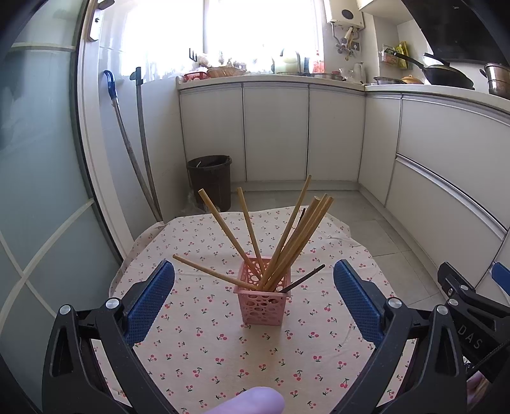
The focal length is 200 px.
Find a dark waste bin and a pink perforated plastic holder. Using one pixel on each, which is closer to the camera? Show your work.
Dark waste bin: at (209, 173), depth ~ 98.1 cm
Pink perforated plastic holder: at (261, 308), depth ~ 26.4 cm
Comparison: 26.4 < 98.1
Answer: pink perforated plastic holder
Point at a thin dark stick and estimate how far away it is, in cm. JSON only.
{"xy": [282, 291], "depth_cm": 24.4}
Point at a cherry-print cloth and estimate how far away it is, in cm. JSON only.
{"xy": [202, 357], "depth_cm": 23.5}
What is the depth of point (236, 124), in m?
1.121
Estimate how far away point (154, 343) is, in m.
0.244
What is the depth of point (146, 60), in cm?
59.5
